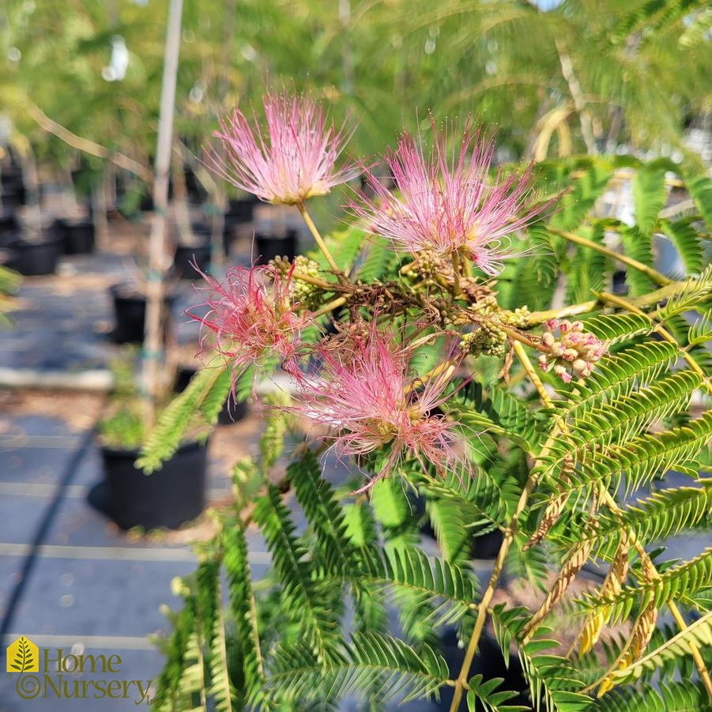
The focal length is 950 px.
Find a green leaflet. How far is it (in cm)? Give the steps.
Location: (363, 669)
Endpoints: (275, 672), (446, 668)
Apparent size = √((446 − 275)² + (672 − 668)²) = 171 px
Real size ≈ 5.5 cm
Depth = focal length × real size ÷ apparent size = 950 × 5.5 ÷ 171 = 30.6 cm
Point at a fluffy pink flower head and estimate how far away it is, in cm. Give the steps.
Location: (450, 200)
Endpoints: (369, 186), (538, 212)
Apparent size = √((538 − 369)² + (212 − 186)²) = 171 px
Real size ≈ 5.5 cm
Depth = focal length × real size ÷ apparent size = 950 × 5.5 ÷ 171 = 30.6 cm
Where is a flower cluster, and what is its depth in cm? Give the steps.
Location: (362, 350)
Endpoints: (267, 97), (469, 473)
Apparent size = √((469 − 267)² + (473 − 97)²) = 427 px
Real size ≈ 13.5 cm
Depth = focal length × real size ÷ apparent size = 950 × 13.5 ÷ 427 = 30.0 cm
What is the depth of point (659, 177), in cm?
38.1
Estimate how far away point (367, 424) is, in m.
0.293
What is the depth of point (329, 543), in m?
0.330
